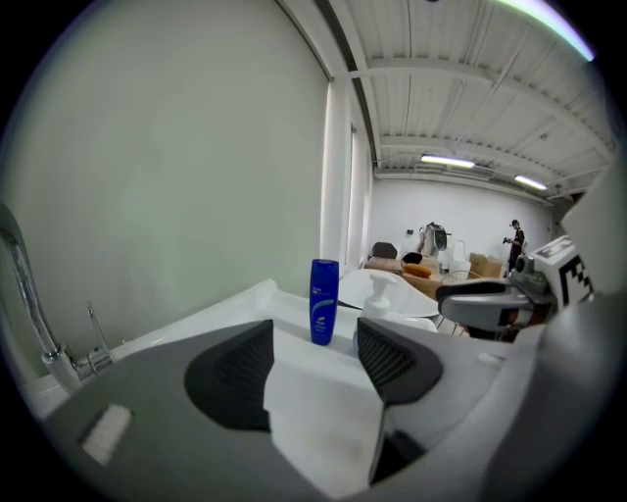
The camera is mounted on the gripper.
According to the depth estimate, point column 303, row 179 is 84.5 centimeters from the camera.
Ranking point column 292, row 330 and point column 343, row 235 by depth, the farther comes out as point column 343, row 235.
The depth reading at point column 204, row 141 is 31.0 centimeters.
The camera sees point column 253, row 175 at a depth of 50.7 centimeters.
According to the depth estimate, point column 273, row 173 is 60.6 centimeters from the camera.
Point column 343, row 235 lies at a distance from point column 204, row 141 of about 106.7 centimeters.
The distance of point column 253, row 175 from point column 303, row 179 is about 40.1 centimeters.
